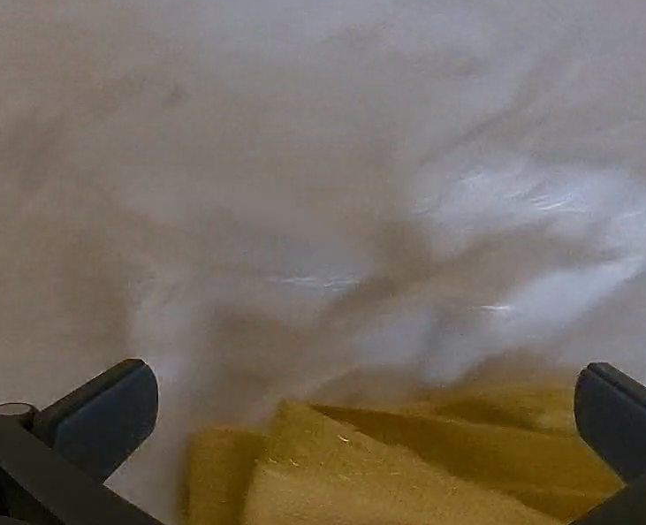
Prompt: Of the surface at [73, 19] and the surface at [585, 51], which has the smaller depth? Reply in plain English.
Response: Looking at the surface at [73, 19] and the surface at [585, 51], what sits nearer the lens is the surface at [73, 19].

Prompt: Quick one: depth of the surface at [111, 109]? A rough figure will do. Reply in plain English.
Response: From where the picture was taken, the surface at [111, 109] is about 21 cm away.

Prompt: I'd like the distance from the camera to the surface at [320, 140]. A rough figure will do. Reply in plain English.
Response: The image puts the surface at [320, 140] at a depth of 21 cm.

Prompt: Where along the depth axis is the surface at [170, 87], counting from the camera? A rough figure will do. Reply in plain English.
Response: In this image, the depth of the surface at [170, 87] is roughly 22 cm.

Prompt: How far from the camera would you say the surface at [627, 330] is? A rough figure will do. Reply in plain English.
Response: From the lens, the surface at [627, 330] is about 19 cm away.

